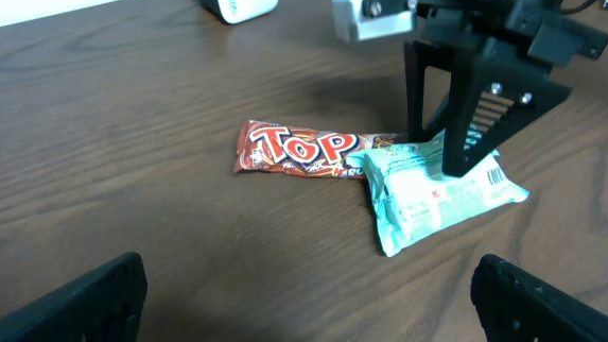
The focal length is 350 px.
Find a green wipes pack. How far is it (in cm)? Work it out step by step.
Position in the image: (426, 200)
Edges: (423, 143), (457, 223)
Size in the image = sqrt((457 - 423)^2 + (223 - 143)^2) = 87 px
True size ≈ 6.3 cm
Depth = focal length * true size / size in the image = 350 * 6.3 / 87 = 25.3 cm
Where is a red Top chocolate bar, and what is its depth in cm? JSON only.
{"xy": [296, 151], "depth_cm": 27.5}
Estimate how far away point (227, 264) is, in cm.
23.1
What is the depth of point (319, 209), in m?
0.263
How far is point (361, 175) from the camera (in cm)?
28.0
